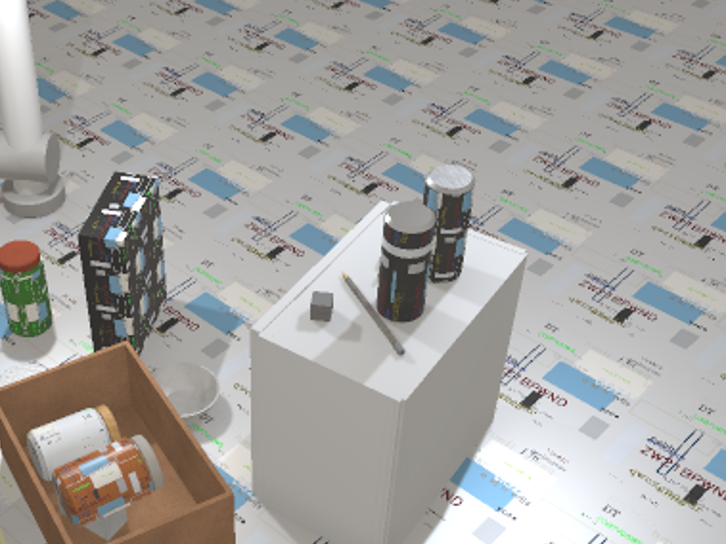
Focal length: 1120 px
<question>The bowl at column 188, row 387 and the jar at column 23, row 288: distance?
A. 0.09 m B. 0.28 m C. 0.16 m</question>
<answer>B. 0.28 m</answer>
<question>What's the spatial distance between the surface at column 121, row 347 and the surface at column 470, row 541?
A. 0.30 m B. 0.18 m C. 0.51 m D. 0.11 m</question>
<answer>C. 0.51 m</answer>
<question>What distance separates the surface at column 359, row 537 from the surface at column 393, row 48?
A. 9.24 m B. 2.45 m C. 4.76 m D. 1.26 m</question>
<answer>D. 1.26 m</answer>
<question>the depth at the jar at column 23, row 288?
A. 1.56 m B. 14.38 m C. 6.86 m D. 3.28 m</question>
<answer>A. 1.56 m</answer>
